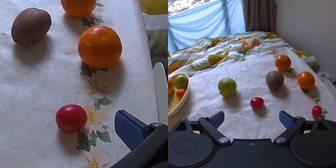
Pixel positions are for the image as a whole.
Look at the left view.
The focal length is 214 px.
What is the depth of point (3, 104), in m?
0.243
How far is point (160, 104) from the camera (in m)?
0.215
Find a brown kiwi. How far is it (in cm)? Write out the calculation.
Pixel: (31, 25)
Edges: (25, 45), (37, 8)
Apparent size = sqrt((37 - 25)^2 + (45 - 8)^2) = 39 px
Actual size ≈ 5.5 cm
Depth = focal length * actual size / apparent size = 214 * 5.5 / 39 = 30.2 cm
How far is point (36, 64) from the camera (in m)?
0.282
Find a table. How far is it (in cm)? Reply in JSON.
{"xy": [21, 86], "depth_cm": 25.9}
